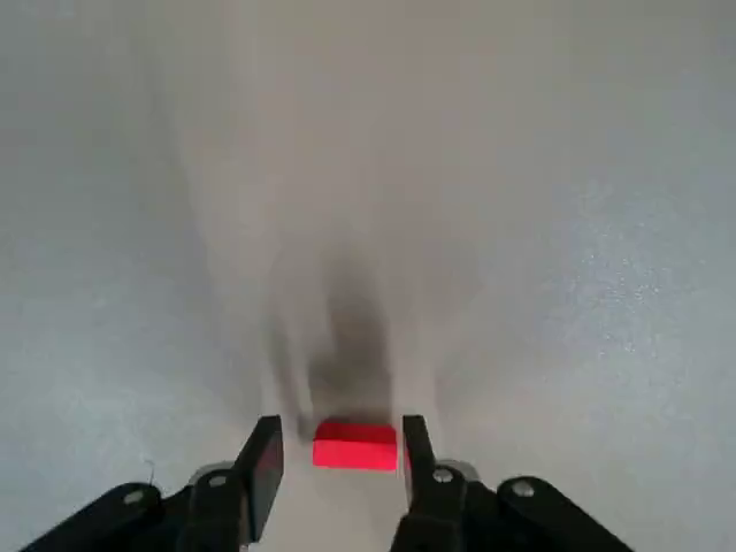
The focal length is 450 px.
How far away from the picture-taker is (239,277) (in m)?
0.163

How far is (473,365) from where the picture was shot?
16.6 centimetres

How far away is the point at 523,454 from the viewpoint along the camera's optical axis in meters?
0.173

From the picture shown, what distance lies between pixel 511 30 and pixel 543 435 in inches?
5.72

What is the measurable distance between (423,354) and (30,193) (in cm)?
15.4

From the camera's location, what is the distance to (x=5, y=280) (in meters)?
0.166

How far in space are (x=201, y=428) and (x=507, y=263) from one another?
0.438 ft

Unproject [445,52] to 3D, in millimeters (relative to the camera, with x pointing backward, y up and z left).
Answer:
(-145, 74, -25)

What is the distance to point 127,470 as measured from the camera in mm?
181

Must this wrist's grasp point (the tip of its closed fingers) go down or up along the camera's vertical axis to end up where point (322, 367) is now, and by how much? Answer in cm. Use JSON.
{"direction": "up", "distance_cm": 2.1}

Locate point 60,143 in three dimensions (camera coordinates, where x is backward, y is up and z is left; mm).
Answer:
(-155, 47, 109)

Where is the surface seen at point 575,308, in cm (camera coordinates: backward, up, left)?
(-16.1, -1.1, -7.5)

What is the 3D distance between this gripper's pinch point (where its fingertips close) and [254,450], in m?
0.040

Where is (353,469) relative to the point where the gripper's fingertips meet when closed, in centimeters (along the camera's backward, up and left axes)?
(-2.2, -2.2, -0.2)

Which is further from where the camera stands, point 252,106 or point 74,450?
point 74,450

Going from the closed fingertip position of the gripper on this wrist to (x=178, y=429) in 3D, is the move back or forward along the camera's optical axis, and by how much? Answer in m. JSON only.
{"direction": "forward", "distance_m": 0.020}

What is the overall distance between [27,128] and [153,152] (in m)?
0.045

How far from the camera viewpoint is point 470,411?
170mm

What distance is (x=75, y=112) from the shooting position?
15.3 centimetres

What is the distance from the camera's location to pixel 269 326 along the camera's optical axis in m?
0.166

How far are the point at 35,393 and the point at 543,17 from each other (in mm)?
231

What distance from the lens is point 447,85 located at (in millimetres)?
147

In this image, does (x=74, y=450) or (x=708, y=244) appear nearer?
(x=708, y=244)

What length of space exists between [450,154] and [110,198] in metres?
0.121
